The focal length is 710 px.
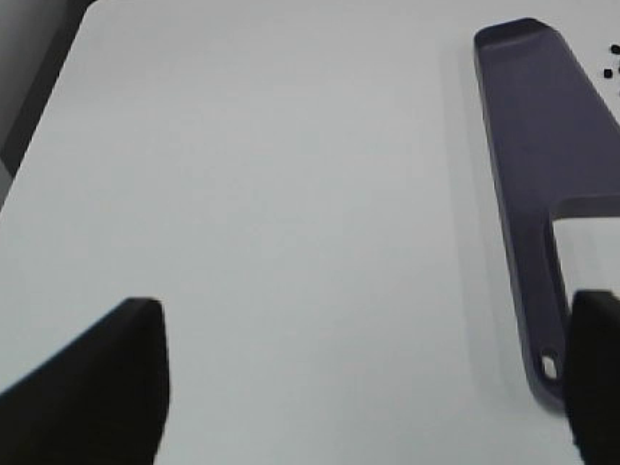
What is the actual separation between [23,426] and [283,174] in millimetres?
441

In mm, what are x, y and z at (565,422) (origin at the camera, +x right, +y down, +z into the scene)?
(137, 101, 388)

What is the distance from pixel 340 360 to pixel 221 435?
0.249ft

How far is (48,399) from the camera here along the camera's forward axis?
89mm

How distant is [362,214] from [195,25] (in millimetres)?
274

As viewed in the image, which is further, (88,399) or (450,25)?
(450,25)

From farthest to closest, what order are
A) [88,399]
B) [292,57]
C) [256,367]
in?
[292,57], [256,367], [88,399]

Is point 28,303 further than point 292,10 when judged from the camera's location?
No

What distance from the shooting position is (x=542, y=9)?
2.035ft

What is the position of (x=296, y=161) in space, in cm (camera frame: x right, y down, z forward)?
(-1.0, -5.3, 52.6)

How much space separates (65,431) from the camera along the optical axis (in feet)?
0.29

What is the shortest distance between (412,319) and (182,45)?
13.37 inches

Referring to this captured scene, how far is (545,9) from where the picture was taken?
24.41 inches

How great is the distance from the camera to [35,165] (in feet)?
1.82

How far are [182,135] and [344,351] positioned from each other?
22.7 centimetres

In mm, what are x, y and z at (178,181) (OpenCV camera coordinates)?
(-95, -38, 526)

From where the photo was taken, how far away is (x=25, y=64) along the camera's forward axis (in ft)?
2.19

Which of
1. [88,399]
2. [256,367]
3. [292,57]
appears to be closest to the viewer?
[88,399]

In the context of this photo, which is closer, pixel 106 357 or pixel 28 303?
pixel 106 357

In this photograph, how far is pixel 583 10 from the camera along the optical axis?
0.61 m

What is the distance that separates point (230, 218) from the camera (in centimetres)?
49.9

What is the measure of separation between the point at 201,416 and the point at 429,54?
0.35 meters

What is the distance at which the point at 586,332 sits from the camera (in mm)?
110
